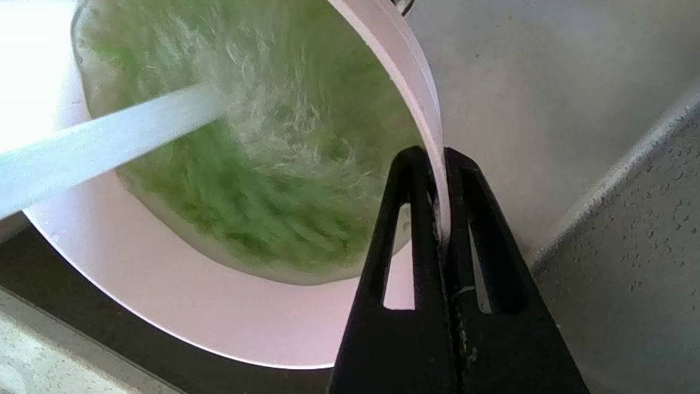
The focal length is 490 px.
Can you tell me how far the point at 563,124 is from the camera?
14.22 inches

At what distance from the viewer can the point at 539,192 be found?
15.47 inches

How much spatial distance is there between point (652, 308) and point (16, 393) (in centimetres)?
45.5

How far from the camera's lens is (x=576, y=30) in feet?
1.083

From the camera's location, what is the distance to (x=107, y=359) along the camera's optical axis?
34.8 cm

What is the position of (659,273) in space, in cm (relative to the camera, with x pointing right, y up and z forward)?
(18.6, -4.6, 27.7)

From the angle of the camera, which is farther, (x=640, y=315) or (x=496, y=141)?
(x=496, y=141)

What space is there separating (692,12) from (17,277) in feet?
1.611

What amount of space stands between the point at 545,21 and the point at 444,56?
0.259 feet

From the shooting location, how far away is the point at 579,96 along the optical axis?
348 mm

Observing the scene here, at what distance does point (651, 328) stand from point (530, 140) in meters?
0.169

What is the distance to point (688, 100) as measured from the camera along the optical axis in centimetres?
31.7

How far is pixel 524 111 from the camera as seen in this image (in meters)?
0.369

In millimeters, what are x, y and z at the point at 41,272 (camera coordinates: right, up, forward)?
(-217, -53, 360)

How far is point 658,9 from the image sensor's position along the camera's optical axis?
0.303 m

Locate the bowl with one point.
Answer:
(206,297)
